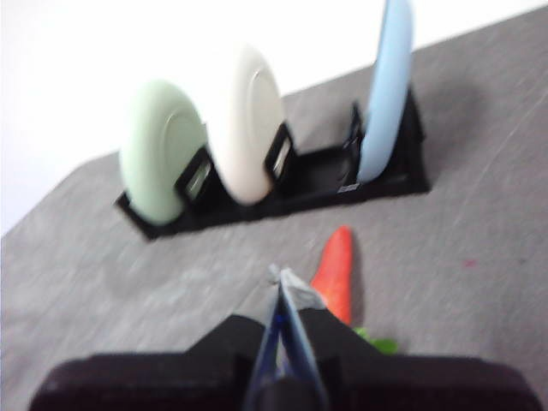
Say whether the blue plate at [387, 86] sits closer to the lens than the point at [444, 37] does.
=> Yes.
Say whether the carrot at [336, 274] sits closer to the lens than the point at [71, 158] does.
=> Yes.
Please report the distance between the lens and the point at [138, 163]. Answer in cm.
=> Its depth is about 45.1 cm.
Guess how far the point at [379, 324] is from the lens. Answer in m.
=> That's 0.316 m.
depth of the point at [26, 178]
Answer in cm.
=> The point at [26, 178] sits about 100.0 cm away.
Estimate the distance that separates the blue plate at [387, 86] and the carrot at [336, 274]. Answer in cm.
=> Looks like 16.8 cm.
